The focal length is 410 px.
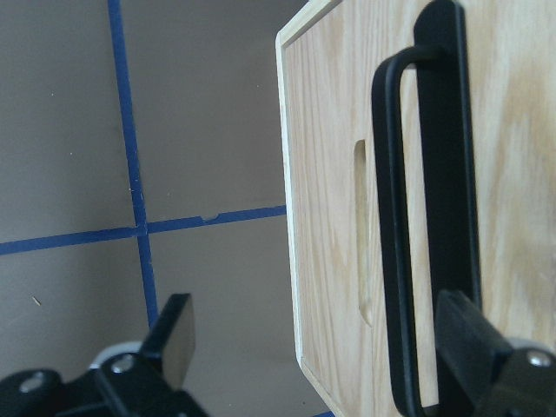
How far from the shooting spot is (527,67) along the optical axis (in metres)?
0.143

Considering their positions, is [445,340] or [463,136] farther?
[463,136]

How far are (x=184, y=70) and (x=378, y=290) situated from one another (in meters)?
0.251

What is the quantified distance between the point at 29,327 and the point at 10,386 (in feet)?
0.995

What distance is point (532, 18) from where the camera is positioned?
13.9 cm

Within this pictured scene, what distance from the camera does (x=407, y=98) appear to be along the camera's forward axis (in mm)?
198

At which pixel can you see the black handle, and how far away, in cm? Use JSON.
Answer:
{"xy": [393, 261], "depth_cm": 17.2}

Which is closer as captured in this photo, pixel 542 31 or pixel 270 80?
pixel 542 31

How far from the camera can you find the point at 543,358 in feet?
0.330

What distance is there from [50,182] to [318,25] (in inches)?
9.84

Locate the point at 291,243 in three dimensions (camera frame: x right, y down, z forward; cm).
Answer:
(0.6, 3.6, 40.3)

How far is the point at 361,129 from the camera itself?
0.256 meters

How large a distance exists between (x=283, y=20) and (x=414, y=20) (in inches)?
8.43

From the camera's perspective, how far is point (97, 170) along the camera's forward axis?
1.139 feet

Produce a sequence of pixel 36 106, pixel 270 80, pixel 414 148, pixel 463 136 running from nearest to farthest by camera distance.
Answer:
pixel 463 136, pixel 414 148, pixel 36 106, pixel 270 80

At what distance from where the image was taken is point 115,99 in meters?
0.345

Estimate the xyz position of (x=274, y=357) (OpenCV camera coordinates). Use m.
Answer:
(-0.010, 0.155, 0.419)

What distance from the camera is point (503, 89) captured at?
15.3 centimetres
